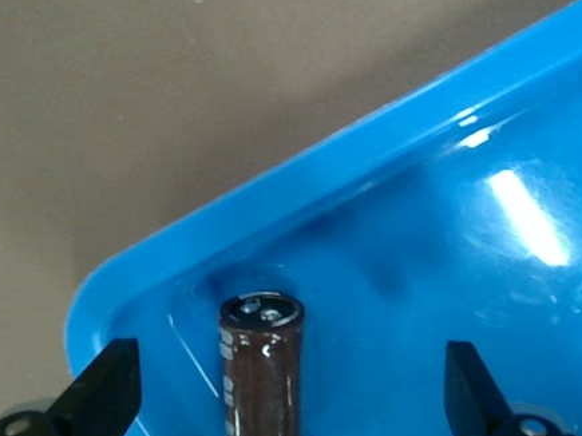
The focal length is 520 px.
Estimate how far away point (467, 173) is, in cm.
17.4
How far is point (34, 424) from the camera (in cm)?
10.5
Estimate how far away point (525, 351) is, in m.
0.186
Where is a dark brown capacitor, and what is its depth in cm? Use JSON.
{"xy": [260, 321], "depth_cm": 16.7}
